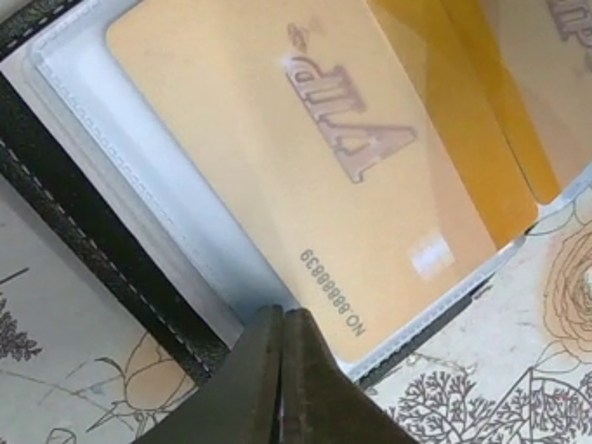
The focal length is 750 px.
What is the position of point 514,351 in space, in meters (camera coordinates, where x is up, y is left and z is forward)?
(-0.033, -0.056, 0.190)

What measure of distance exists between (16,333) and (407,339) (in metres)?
0.08

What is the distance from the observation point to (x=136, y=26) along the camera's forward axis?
0.398 ft

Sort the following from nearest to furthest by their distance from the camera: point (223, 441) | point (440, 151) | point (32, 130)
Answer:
point (223, 441) → point (32, 130) → point (440, 151)

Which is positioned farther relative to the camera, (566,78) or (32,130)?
(566,78)

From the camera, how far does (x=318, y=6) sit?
13.1cm

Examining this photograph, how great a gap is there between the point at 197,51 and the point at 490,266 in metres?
0.08

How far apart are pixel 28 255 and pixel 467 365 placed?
108 mm

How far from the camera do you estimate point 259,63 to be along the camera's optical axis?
0.426 feet

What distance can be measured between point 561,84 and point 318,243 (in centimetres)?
6.4

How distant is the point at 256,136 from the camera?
134 millimetres

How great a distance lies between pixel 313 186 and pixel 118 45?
44 millimetres

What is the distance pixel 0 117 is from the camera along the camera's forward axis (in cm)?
12.0

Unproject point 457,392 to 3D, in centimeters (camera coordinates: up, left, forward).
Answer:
(-4.2, -4.0, 18.5)

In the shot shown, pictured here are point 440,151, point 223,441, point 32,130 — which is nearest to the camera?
point 223,441

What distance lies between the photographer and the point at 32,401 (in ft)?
0.46

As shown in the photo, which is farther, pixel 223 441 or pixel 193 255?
pixel 193 255

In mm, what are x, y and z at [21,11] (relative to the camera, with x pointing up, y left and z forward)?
(34, 45, 121)

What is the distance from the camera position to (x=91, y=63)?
121 mm

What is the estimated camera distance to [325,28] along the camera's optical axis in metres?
0.13

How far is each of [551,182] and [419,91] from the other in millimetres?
42

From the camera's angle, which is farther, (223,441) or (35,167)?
(35,167)

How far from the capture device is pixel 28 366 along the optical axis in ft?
0.45
